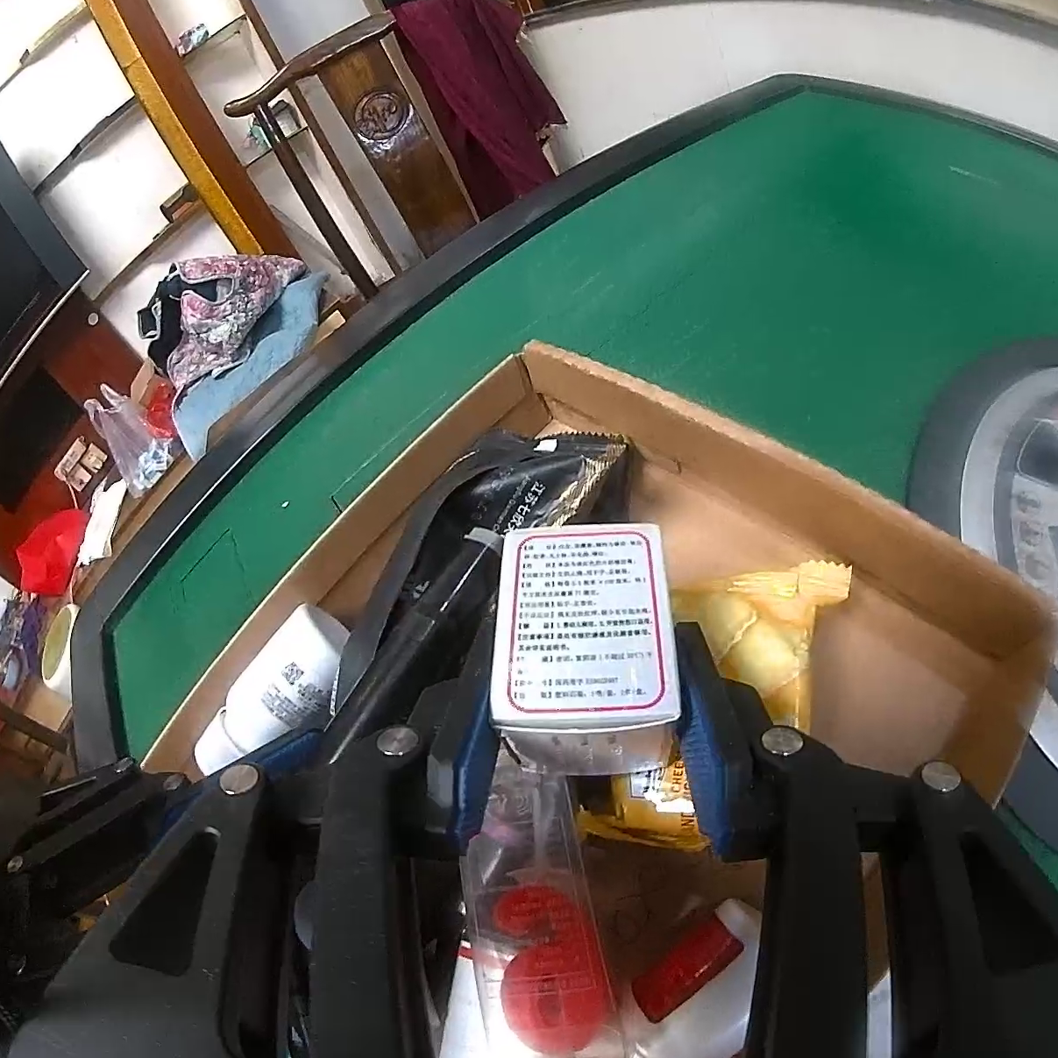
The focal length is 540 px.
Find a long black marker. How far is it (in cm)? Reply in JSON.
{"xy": [422, 622], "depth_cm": 13.2}
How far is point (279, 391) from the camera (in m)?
0.314
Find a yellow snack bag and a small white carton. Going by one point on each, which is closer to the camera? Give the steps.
Yellow snack bag: pixel (753, 631), depth ≈ 12.1 cm
Small white carton: pixel (584, 631), depth ≈ 9.8 cm
Depths: 9.8 < 12.1
Closer to the camera: small white carton
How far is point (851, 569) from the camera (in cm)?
13.3
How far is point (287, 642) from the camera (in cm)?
15.7
